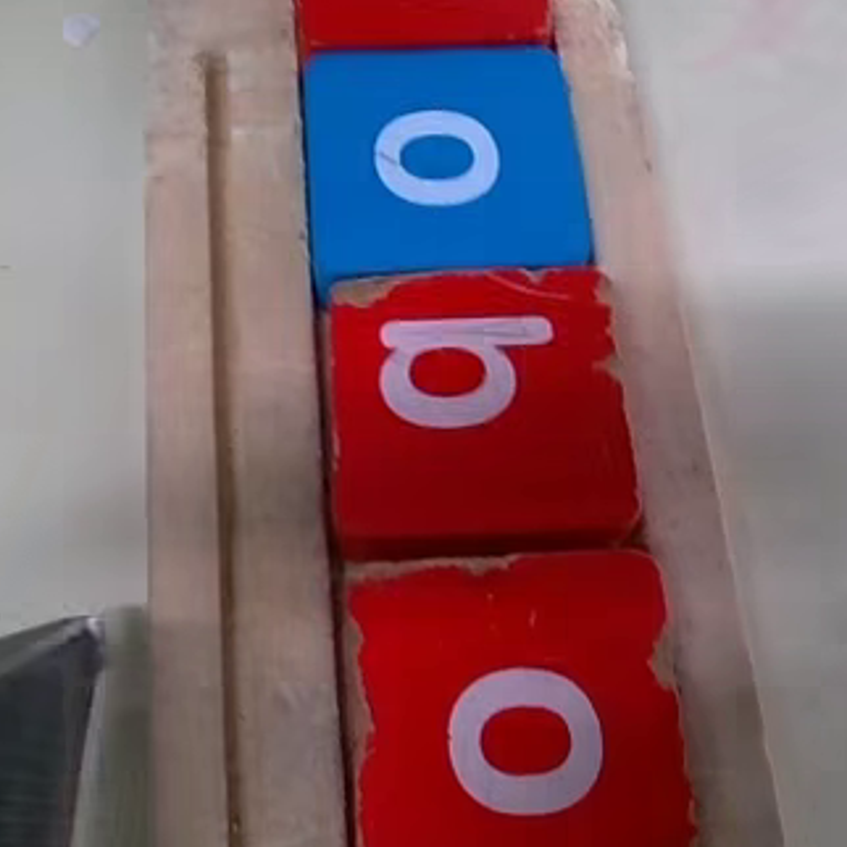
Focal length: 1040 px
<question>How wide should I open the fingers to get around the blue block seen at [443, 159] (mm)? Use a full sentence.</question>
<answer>The breadth of the blue block seen at [443, 159] is about 30 mm.</answer>
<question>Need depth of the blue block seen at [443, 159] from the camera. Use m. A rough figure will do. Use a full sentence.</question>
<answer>Relative to the camera, the blue block seen at [443, 159] sits at a depth of 0.11 m.</answer>
